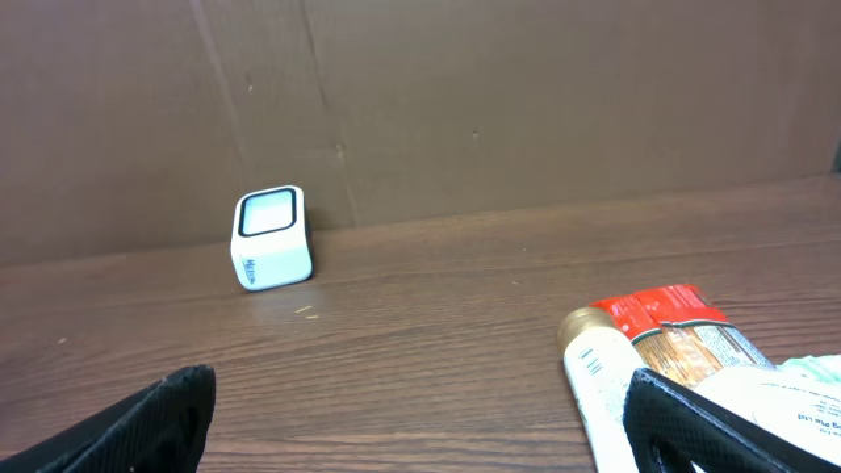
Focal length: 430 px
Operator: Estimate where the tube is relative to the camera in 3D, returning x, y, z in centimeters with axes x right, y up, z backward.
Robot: (12.1, -9.0, -27.2)
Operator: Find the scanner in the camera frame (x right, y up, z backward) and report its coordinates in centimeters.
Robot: (-17.2, -0.3, -51.3)
